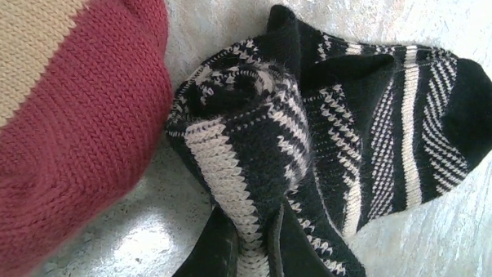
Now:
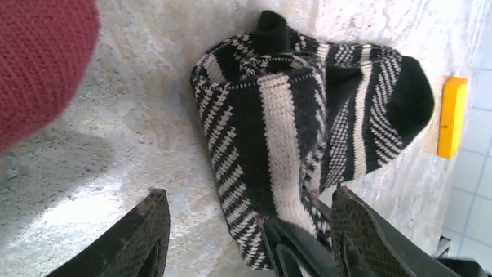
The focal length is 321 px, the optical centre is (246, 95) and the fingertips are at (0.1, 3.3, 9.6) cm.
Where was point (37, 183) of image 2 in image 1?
[108, 246]
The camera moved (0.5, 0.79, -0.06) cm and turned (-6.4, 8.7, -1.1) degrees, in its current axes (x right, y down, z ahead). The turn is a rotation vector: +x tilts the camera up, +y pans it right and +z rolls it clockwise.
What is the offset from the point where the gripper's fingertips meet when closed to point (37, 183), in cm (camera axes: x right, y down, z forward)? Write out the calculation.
Match in image 1: (108, 246)
Lens distortion: small
Without the rotation = (108, 246) rotated by (6.4, -8.7, 1.1) degrees = (51, 211)
Parallax in y = 211 - 183 = 28 px
Pixels from centre = 211 - 95 = 116 px
Depth = (focal length × move down - pixels from centre × move ahead) / parallax = (321 × 0.79 - 116 × (-0.06)) / 28 = (253.59 - (-6.96)) / 28 = 260.55 / 28 = 9.3 cm
Right of the camera = (x - centre x) × depth / focal length = (37 - 246) × 9.3 / 321 = -6.1 cm
Down from the camera = (y - centre y) × depth / focal length = (183 - 95) × 9.3 / 321 = 2.5 cm
From the fingertips = (right, down, depth) - fingertips = (-6.1, 2.5, 9.3) - (0.1, 3.3, 9.6) = (-6.2, -0.8, -0.3) cm
Between the fingers? no
